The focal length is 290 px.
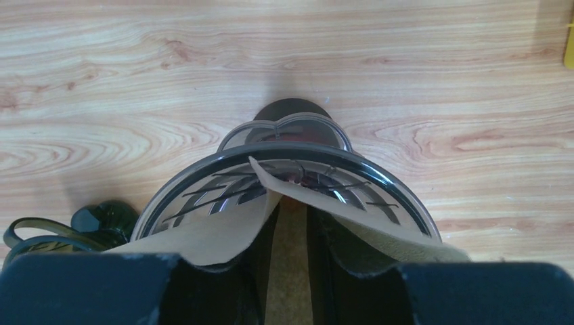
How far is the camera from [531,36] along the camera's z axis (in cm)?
25.8

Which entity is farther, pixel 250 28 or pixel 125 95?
pixel 125 95

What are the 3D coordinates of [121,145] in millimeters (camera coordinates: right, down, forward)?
(-175, -21, 298)

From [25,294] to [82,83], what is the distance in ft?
1.038

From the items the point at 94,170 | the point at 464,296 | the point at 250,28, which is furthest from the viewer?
the point at 94,170

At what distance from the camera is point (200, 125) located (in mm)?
290

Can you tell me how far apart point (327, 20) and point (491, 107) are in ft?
0.585

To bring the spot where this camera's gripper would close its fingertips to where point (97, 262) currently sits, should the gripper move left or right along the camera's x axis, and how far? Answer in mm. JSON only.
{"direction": "left", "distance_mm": 21}

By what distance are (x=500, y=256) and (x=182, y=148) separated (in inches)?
14.77

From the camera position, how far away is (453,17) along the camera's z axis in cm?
25.4

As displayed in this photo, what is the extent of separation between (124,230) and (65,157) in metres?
0.098

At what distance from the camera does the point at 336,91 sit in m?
0.277

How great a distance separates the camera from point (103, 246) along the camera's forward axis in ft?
0.901

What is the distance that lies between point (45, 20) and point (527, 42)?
0.434 m

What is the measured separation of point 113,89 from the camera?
280 mm

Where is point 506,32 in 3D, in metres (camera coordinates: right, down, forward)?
(0.191, -0.118, 0.257)

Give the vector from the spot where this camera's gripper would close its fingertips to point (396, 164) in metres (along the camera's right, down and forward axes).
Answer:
(0.108, -0.018, 0.151)

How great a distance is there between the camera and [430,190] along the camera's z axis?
309mm

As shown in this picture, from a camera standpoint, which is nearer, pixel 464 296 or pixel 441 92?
pixel 464 296

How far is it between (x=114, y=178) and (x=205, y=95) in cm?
13.8

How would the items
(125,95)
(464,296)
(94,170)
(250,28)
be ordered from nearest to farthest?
1. (464,296)
2. (250,28)
3. (125,95)
4. (94,170)

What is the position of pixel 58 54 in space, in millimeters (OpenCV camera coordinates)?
(-218, -103, 270)

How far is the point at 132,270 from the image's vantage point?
0.105 feet

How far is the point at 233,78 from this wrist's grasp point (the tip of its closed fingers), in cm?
16.9

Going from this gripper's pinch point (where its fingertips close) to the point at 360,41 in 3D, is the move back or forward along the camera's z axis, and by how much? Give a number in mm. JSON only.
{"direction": "forward", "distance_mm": 113}

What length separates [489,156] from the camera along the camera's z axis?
29.5 centimetres

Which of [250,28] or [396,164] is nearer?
[250,28]
